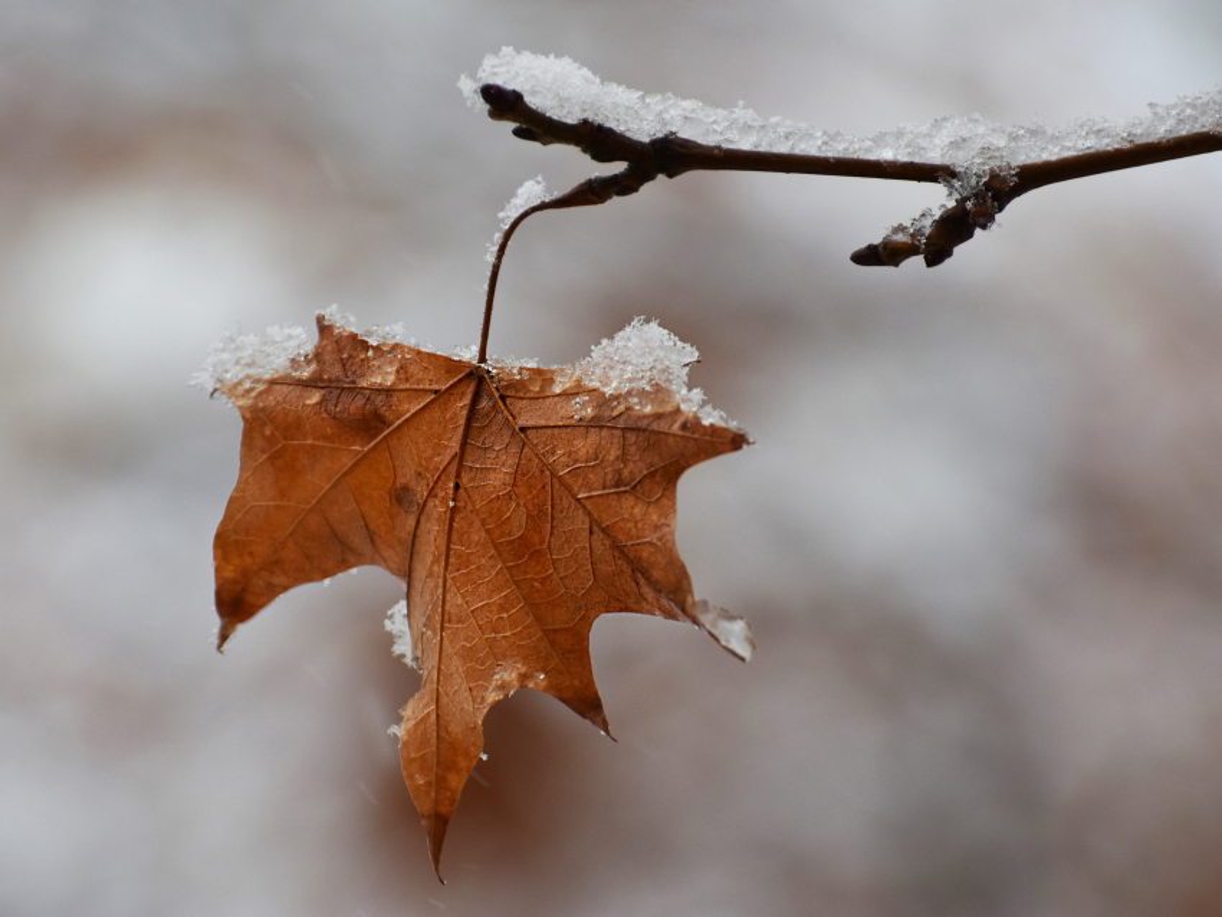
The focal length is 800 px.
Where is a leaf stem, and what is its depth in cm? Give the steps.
Position in the image: (557, 203)
Edges: (476, 361), (600, 176)
Span in pixels = √((600 − 476)² + (361 − 176)²) = 223 px
Actual span ≈ 3.7 cm
Distance from the camera = focal length × actual span / span in pixels = 800 × 3.7 / 223 = 13.3 cm
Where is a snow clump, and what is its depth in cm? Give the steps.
Position in the image: (647, 367)
Edges: (594, 347), (736, 426)
Span in pixels = √((736 − 594)² + (426 − 347)²) = 162 px
Actual span ≈ 2.9 cm
Distance from the camera = focal length × actual span / span in pixels = 800 × 2.9 / 162 = 14.3 cm
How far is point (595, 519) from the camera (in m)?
0.146
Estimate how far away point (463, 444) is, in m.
0.153
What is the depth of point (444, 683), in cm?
15.3
